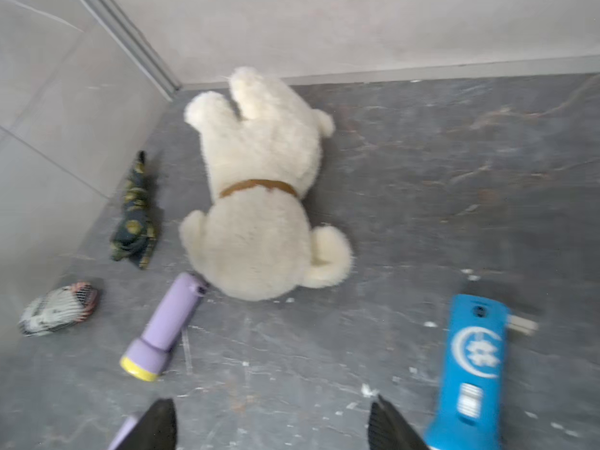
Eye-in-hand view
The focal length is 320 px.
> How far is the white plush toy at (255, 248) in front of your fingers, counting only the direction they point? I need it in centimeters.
About 19.1 cm
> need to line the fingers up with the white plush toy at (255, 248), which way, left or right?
Left
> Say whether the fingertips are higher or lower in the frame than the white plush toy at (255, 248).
Lower
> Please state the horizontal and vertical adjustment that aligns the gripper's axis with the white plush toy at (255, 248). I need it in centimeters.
Left 2.0 cm, then down 5.6 cm
